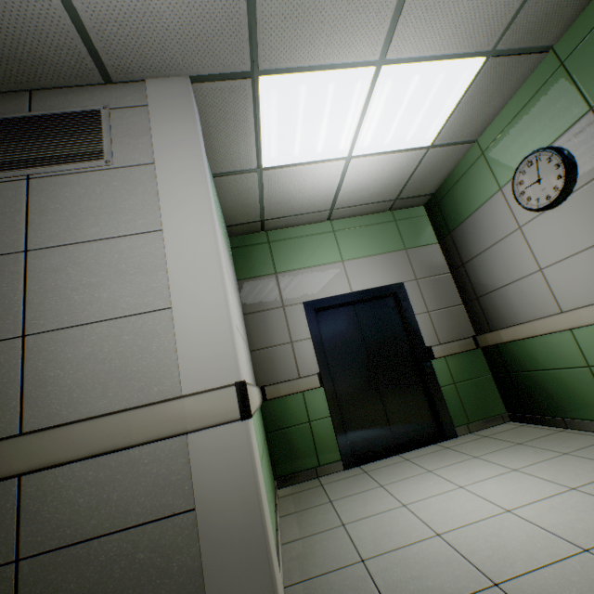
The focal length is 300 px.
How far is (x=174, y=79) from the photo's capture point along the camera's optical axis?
2086mm

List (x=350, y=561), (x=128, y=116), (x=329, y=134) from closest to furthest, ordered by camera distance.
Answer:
(x=350, y=561), (x=128, y=116), (x=329, y=134)

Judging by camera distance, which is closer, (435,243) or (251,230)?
(251,230)

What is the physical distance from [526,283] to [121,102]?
4.08 metres

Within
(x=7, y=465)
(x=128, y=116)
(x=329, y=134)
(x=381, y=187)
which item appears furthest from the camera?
(x=381, y=187)

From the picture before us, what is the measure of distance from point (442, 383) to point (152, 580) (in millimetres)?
3682

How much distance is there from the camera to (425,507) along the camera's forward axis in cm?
221

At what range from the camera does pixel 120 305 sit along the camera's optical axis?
161 cm

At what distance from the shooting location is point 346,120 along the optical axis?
2797mm

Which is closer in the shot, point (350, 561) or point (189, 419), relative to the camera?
point (189, 419)

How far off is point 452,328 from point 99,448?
13.8 feet

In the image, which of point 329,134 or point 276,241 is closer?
point 329,134

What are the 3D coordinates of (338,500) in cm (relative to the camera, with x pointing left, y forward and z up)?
(-38, 270, -185)

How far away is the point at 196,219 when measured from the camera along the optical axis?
1.77 metres

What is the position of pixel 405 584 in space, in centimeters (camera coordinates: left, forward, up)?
(-55, 151, -146)

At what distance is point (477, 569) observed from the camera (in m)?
1.49

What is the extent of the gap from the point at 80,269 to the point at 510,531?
113 inches

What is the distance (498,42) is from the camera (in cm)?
242

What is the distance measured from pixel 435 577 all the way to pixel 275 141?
333cm

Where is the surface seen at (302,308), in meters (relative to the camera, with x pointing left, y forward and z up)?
(-0.07, 4.09, -0.16)

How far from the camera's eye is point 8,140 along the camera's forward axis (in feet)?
6.07

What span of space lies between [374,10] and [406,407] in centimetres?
399

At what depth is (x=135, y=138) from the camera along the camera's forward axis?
194cm
